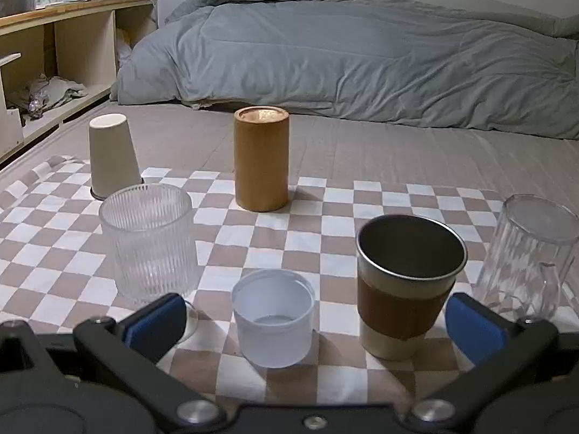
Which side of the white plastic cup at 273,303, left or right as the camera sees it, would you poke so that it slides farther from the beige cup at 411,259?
right
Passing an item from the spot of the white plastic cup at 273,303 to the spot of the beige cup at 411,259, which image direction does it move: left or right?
right
